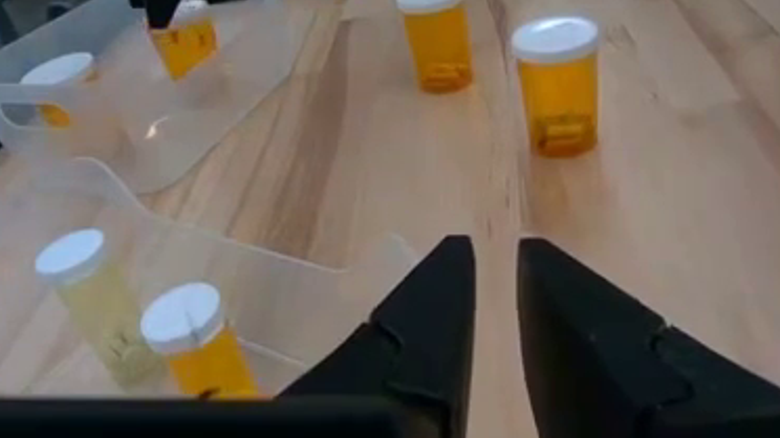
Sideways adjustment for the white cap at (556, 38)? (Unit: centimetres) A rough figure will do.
Right: 5 cm.

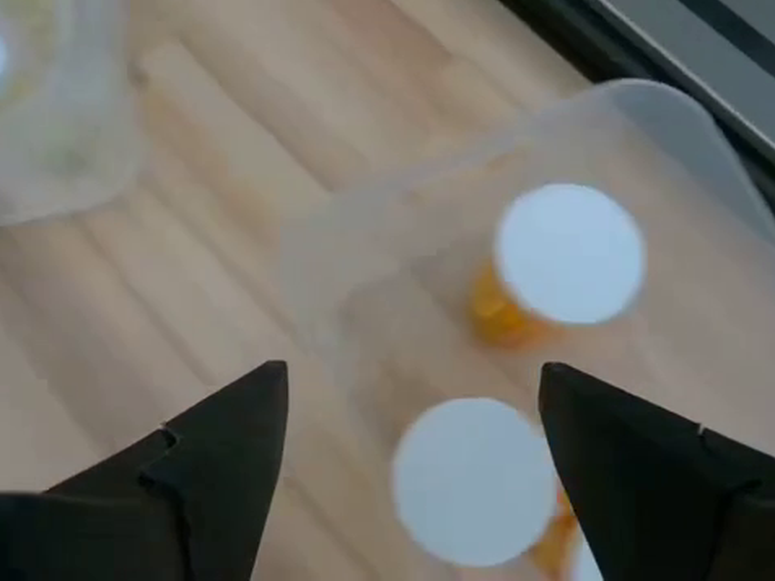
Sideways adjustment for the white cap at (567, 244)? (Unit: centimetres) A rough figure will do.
Right: 5 cm.

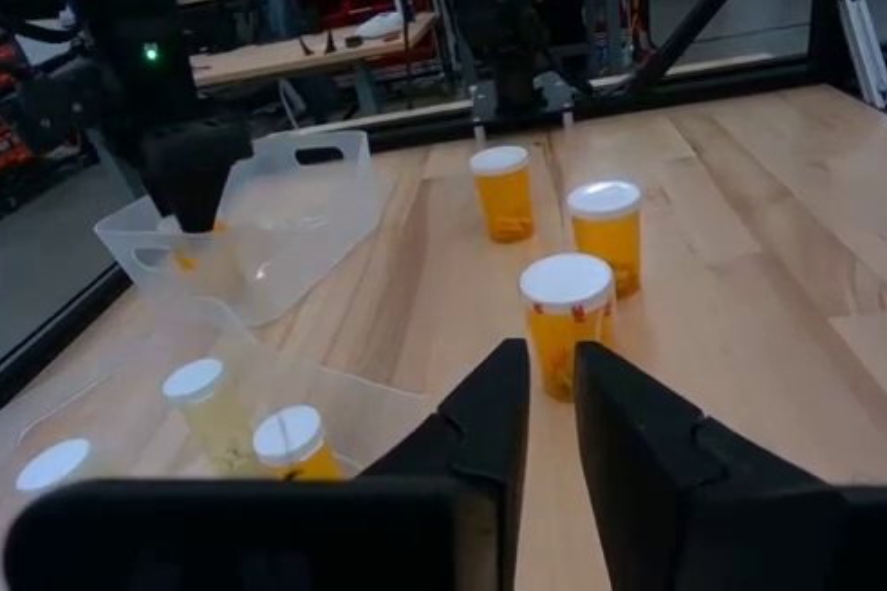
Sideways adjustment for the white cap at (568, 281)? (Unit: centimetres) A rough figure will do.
Right: 2 cm.

